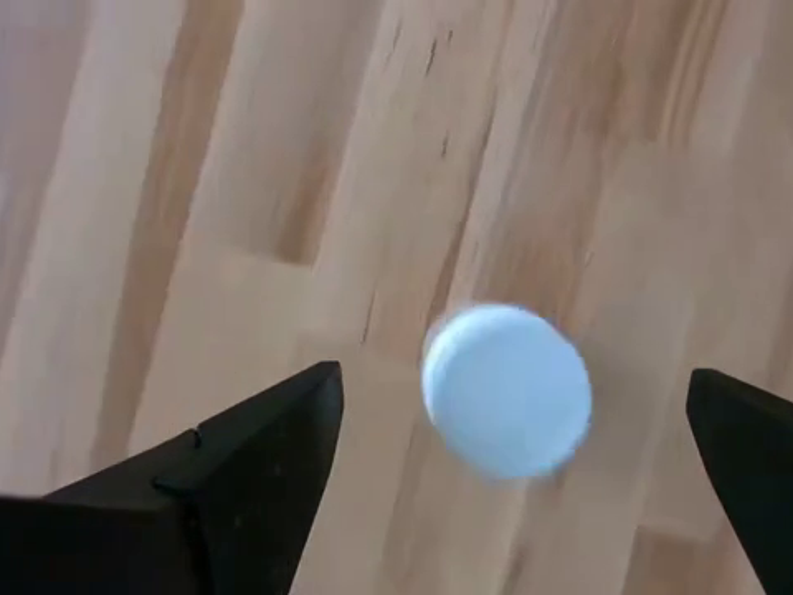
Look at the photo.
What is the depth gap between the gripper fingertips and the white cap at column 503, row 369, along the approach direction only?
0.9 centimeters.

